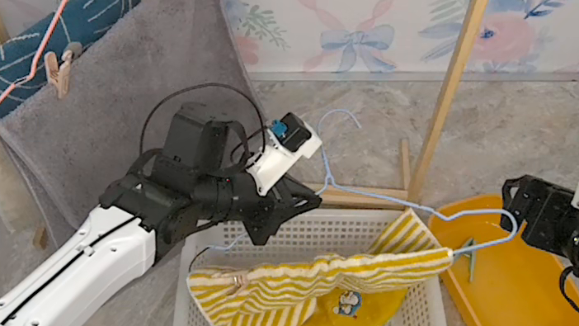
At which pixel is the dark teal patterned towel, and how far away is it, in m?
(12, 66), 0.731 m
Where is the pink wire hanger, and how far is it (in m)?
(35, 74), 0.655 m
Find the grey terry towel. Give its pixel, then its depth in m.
(176, 50), 0.850 m
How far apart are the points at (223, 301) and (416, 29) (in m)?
0.662
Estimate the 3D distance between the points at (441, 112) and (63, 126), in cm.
48.6
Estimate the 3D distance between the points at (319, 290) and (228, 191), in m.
0.176
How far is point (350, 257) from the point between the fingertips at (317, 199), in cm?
9.4
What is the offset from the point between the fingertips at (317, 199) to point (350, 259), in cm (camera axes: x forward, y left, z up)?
-6.4, -3.5, -6.4
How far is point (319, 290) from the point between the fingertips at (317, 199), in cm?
11.1
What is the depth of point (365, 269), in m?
0.708
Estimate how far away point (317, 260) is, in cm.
72.8
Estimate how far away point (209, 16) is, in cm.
91.4
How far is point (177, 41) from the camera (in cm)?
84.7
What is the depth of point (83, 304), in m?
0.502
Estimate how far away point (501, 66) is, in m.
1.265
